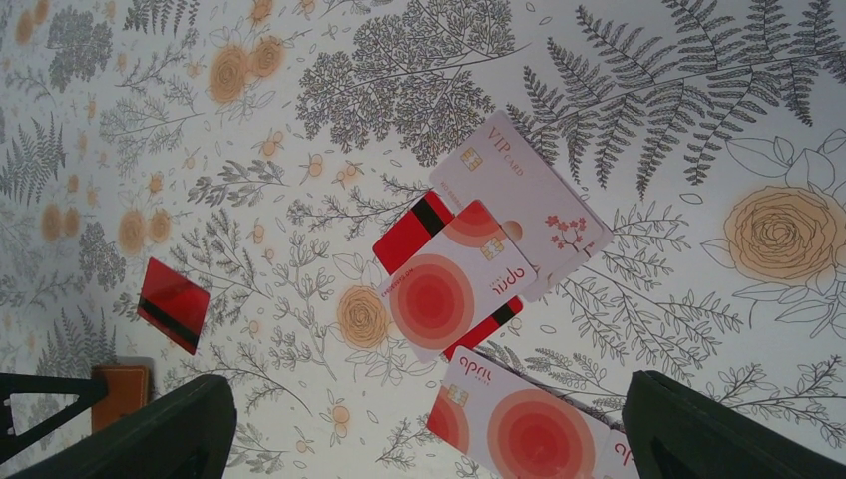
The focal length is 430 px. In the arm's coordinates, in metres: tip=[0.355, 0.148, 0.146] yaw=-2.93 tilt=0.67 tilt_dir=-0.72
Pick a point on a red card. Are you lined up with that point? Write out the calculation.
Red card: at (175, 299)
Where the gripper would land, going straight down: (552, 328)
Error right in the image: about -0.303 m
Error up in the image: about 0.008 m
Image right, in the arm's axes = (cos(yaw), sin(yaw)) = (cos(-2.93), sin(-2.93)) = (-0.978, -0.210)
Image up, in the arm's axes = (-sin(yaw), cos(yaw)) = (0.210, -0.978)
Move = error right * image right + error up * image up = -0.303 * (-0.978, -0.210) + 0.008 * (0.210, -0.978) = (0.298, 0.056) m
Goal = tip + move = (0.355, 0.148) + (0.298, 0.056) = (0.653, 0.204) m
Distance to move = sqrt(0.298^2 + 0.056^2) = 0.303 m
Lined up (within 0.02 m)? 0.303 >= 0.02, so no
